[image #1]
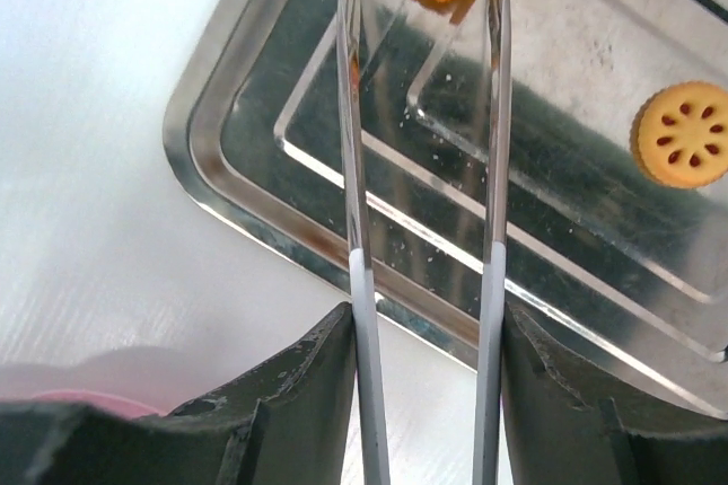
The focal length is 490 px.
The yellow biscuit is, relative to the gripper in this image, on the right.
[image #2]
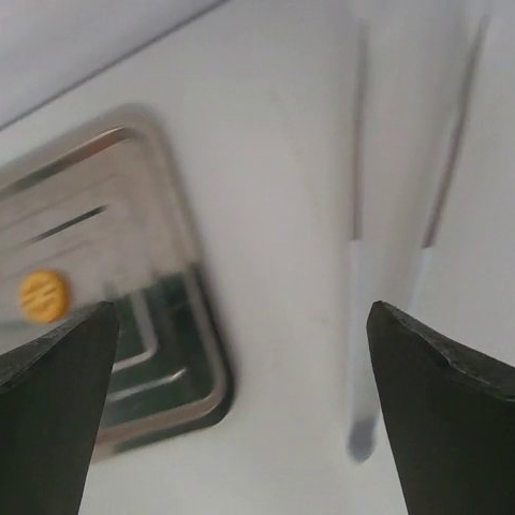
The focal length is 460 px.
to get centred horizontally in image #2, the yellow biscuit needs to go right.
